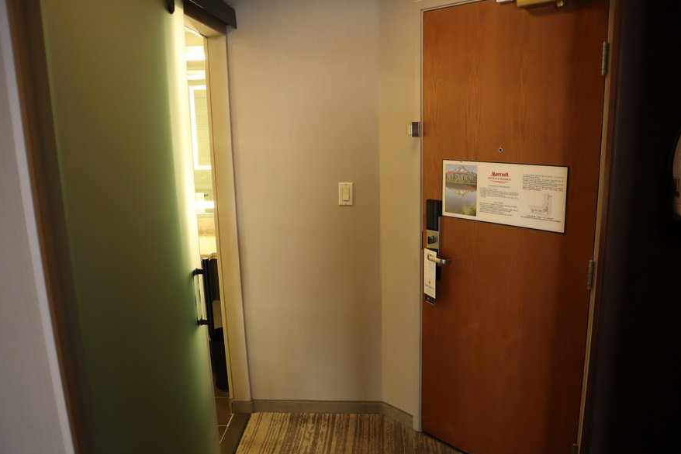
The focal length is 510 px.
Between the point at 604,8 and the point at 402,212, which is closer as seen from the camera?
the point at 604,8

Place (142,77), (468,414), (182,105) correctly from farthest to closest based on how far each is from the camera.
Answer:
(468,414)
(182,105)
(142,77)

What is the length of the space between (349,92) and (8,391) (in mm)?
1926

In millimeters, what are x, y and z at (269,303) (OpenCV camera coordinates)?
(-395, 428, 2826)

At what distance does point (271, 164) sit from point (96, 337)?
1501 mm

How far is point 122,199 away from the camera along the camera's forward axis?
148 cm

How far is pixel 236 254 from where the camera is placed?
277 centimetres

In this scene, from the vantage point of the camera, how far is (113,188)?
143cm

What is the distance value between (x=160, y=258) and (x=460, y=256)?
4.31ft

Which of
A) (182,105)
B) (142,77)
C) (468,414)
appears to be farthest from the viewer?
(468,414)

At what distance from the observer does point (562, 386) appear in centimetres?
210

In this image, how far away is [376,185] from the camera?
2638 millimetres

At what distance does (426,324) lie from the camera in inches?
99.8

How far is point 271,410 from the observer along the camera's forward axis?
2.94m

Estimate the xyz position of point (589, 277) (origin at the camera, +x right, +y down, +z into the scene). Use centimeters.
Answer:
(97, 20, 196)

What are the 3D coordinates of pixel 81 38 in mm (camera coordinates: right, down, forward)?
(-661, -480, 1308)

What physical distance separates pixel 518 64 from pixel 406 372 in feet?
5.30

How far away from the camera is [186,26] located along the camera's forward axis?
7.75 feet

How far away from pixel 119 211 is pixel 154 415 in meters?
0.69

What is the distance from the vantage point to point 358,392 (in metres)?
2.87

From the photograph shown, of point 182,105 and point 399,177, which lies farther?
point 399,177

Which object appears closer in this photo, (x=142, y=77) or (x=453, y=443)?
(x=142, y=77)

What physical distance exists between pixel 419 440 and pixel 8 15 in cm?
246
